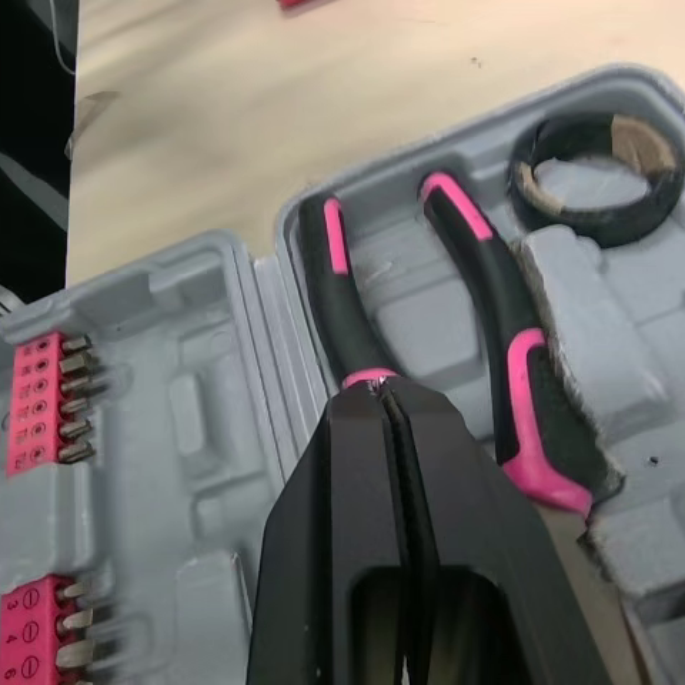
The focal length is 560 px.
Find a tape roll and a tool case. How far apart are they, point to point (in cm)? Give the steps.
Tape roll: at (570, 136), depth ≈ 16.7 cm
Tool case: at (217, 381), depth ≈ 16.7 cm
Difference in the image plane ≈ 12.8 cm
Depth difference = 16.7 - 16.7 = 0.0 cm
Distance = √(difference in the image plane² + depth difference²) = √(12.8² + 0.0²) = 12.8 cm
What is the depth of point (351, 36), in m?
0.248
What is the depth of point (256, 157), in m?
0.227
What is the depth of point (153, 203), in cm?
23.2
